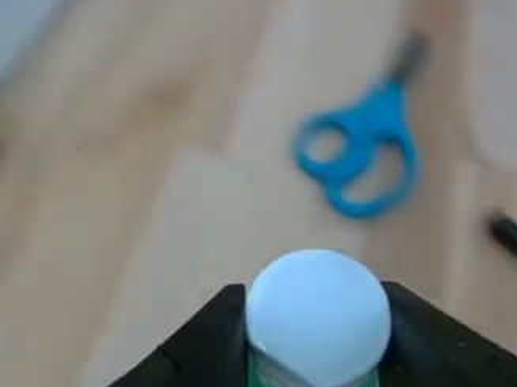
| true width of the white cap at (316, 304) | 26 millimeters |
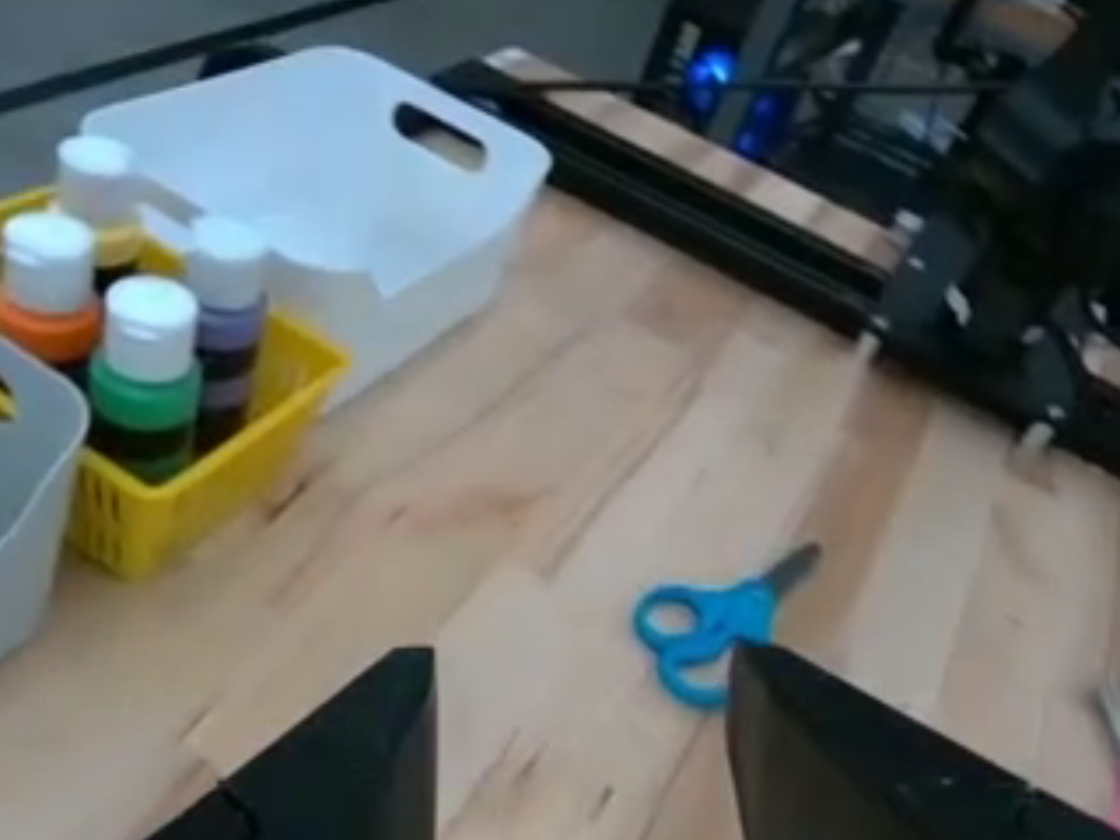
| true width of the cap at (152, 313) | 26 millimeters |
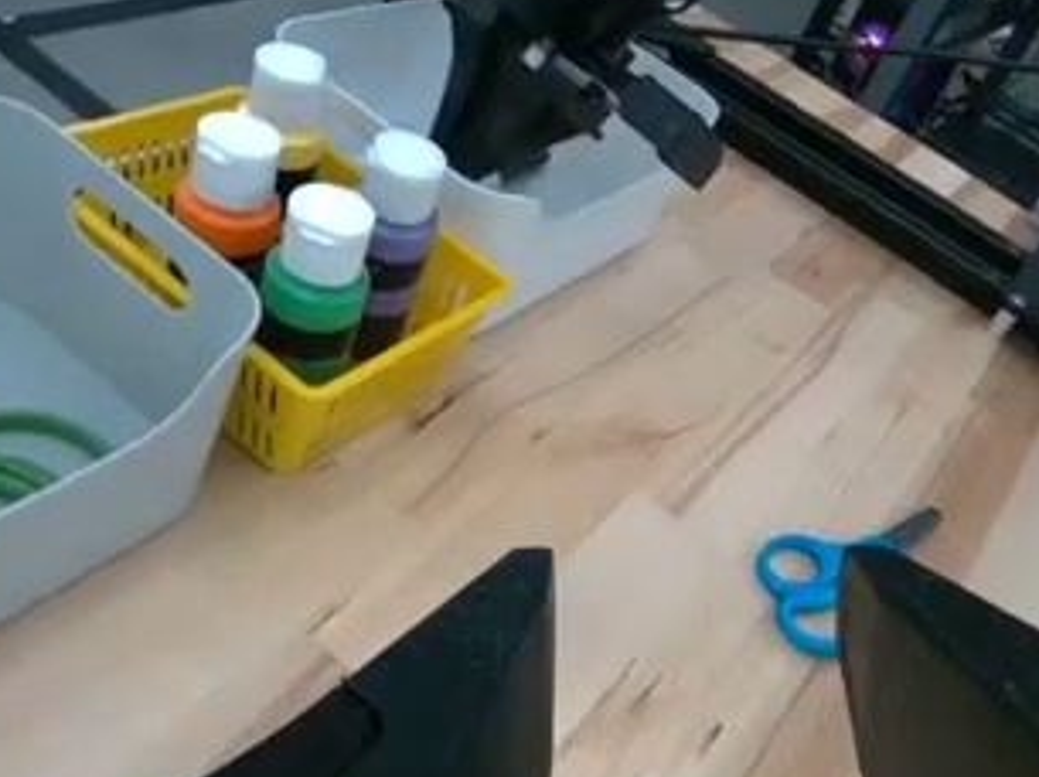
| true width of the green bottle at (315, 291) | 32 millimeters |
